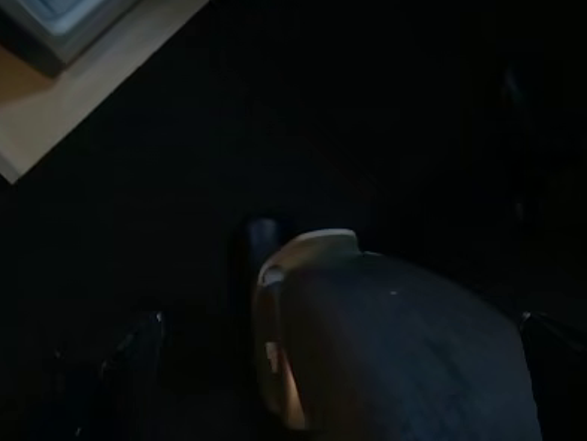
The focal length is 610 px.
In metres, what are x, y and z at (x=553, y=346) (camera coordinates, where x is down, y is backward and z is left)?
(0.020, -0.094, -0.041)

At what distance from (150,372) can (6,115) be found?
0.606m

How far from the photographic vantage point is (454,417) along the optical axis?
0.130 meters

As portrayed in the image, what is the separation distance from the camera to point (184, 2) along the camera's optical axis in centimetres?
65.1

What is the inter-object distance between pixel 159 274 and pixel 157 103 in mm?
178

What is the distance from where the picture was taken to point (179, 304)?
0.653m

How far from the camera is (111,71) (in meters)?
0.645

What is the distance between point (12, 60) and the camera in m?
0.632

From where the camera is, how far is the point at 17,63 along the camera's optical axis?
0.633 metres

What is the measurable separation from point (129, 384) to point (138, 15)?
61.5cm

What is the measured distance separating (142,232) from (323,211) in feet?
0.636

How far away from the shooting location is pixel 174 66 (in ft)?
2.138

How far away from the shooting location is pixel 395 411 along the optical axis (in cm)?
13.6

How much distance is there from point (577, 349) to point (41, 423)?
2.90 inches

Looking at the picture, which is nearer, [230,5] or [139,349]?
[139,349]

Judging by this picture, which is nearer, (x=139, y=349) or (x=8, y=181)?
(x=139, y=349)

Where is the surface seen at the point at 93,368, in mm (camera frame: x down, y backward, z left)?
(20, -81, 27)

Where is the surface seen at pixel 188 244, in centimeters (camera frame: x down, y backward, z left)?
(2.6, -65.5, 11.1)

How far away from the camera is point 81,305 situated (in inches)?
25.24

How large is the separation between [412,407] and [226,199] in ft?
1.761

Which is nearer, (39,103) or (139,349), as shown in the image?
(139,349)
